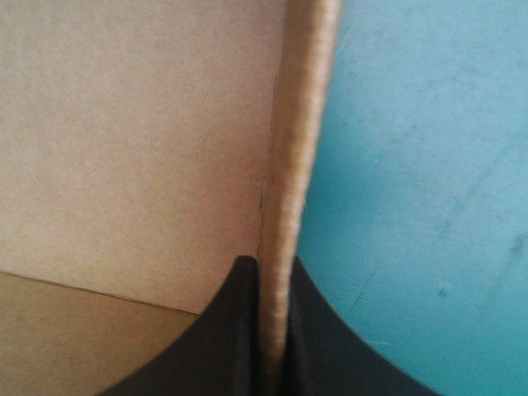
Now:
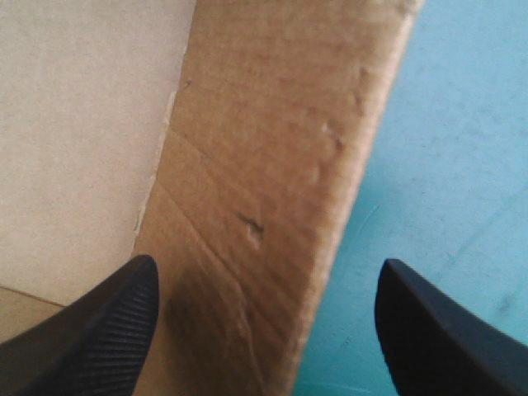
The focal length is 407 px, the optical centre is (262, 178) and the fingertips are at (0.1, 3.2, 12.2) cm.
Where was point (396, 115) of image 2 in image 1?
[388, 61]
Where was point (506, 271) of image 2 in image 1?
[517, 211]
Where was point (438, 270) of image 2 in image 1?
[446, 216]
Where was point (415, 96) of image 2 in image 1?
[404, 40]
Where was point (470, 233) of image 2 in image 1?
[476, 174]
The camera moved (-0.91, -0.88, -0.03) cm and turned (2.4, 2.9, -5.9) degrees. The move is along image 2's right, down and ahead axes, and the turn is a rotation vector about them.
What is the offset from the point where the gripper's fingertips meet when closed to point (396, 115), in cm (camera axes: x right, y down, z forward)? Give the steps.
In image 1: (388, 61)
Lens distortion: small
Corrected for the turn = (388, 61) rotated by (-2.4, -2.9, 5.9) degrees = (375, 93)
Parallax in y = 93 − 115 = -22 px
Pixels from centre = 93 − 178 = -85 px
Depth = (focal length × move down − pixels from centre × move ahead) / parallax = (407 × (-0.88) − (-85) × (-0.03)) / (-22) = (-358.16 − 2.55) / (-22) = -360.71 / (-22) = 16.4 cm
Right of the camera = (x − centre x) × depth / focal length = (396 − 262) × 16.4 / 407 = 5.4 cm
Down from the camera = (y − centre y) × depth / focal length = (115 − 178) × 16.4 / 407 = -2.5 cm
From the fingertips = (right, down, depth) − fingertips = (5.4, -2.5, 16.4) − (0.1, 3.2, 12.2) = (5.3, -5.7, 4.2) cm
Is that point where the fingertips would close? no
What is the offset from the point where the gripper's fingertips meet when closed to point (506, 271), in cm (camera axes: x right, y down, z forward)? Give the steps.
In image 1: (517, 211)
Lens distortion: small
Corrected for the turn = (517, 211) rotated by (-2.4, -2.9, 5.9) degrees = (485, 251)
Parallax in x = 485 − 506 = -21 px
Pixels from centre = 485 − 262 = 223 px
Depth = (focal length × move right − pixels from centre × move ahead) / parallax = (407 × (-0.91) − 223 × (-0.03)) / (-21) = (-370.37 − (-6.69)) / (-21) = -363.68 / (-21) = 17.3 cm
Right of the camera ≈ 10.2 cm
Down from the camera ≈ 3.9 cm
From the fingertips = (right, down, depth) − fingertips = (10.2, 3.9, 17.3) − (0.1, 3.2, 12.2) = (10.1, 0.7, 5.1) cm
Is that point where the fingertips would close? no
